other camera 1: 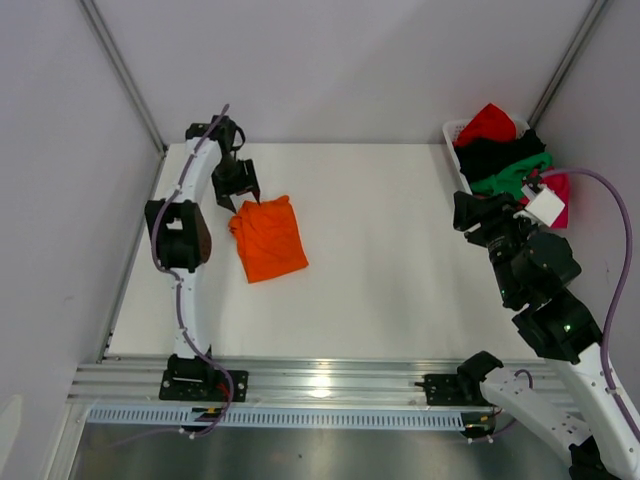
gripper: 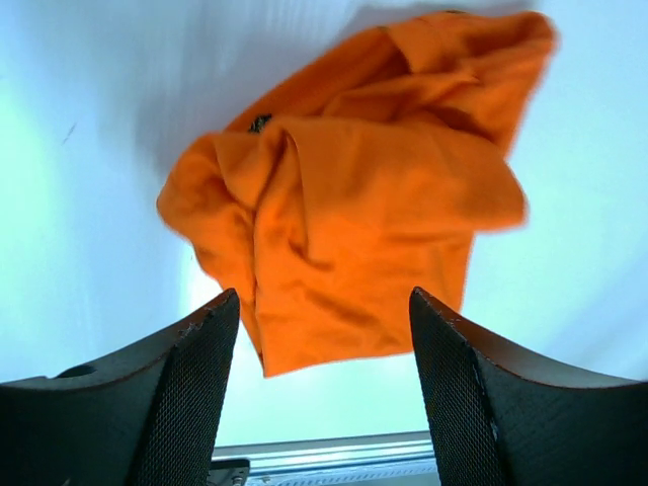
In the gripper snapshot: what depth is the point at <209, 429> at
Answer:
11.0 centimetres
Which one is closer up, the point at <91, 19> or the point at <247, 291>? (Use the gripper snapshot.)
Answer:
the point at <91, 19>
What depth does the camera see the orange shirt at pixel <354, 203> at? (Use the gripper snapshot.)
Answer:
16.0 centimetres
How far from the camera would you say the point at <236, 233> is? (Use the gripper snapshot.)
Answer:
18.9 centimetres
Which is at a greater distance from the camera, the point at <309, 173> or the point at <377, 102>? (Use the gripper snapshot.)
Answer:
the point at <377, 102>
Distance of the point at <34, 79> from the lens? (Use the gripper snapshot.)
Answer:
16.5 centimetres
